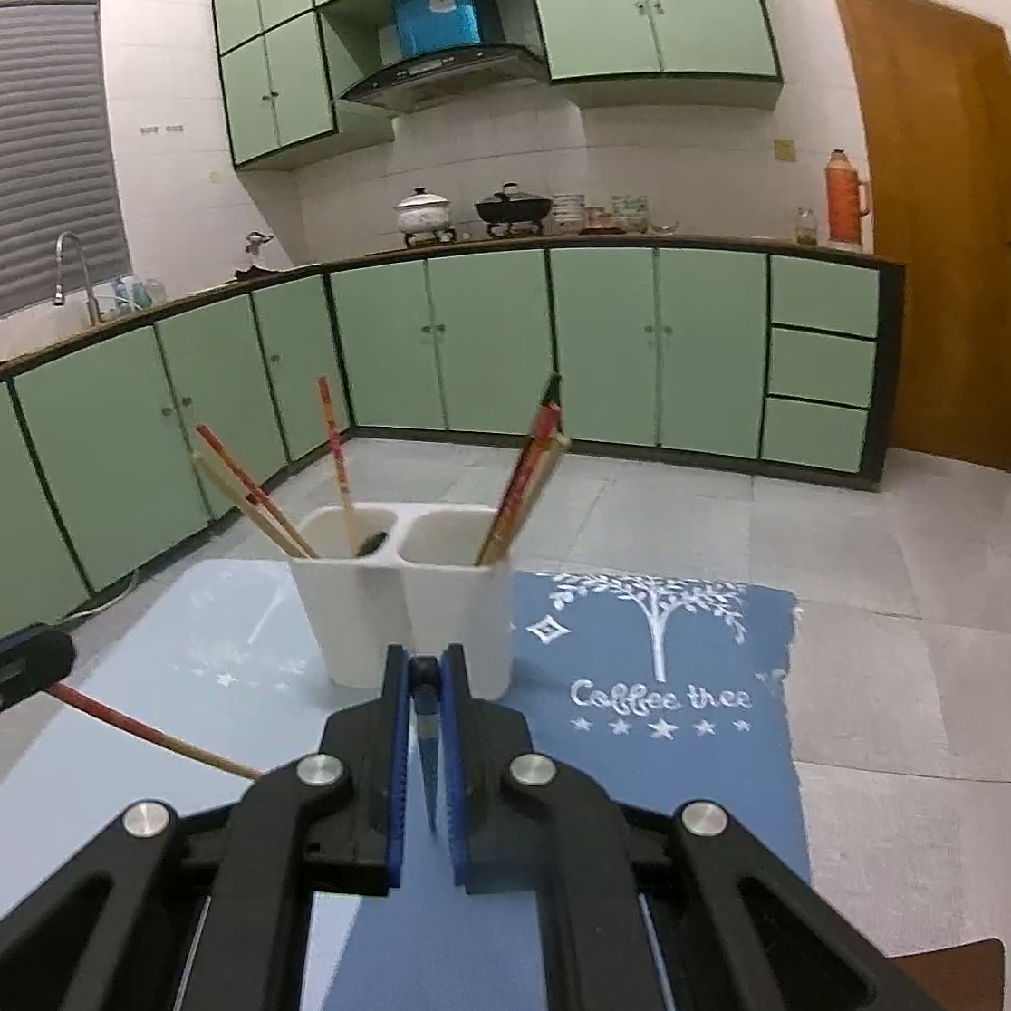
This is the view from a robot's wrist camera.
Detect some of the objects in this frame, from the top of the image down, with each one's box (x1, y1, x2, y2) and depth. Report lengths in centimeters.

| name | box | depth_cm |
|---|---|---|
| black range hood | [342, 43, 548, 113] | 156.9 |
| black cooking pot | [475, 182, 552, 226] | 177.4 |
| green cabinet | [551, 247, 659, 446] | 163.0 |
| green cabinet | [656, 248, 768, 458] | 145.4 |
| green cabinet | [425, 250, 552, 434] | 185.6 |
| green cabinet | [331, 260, 446, 429] | 208.6 |
| green cabinet | [252, 276, 350, 460] | 200.6 |
| green cabinet | [158, 294, 286, 516] | 169.8 |
| green cabinet | [14, 328, 208, 588] | 139.9 |

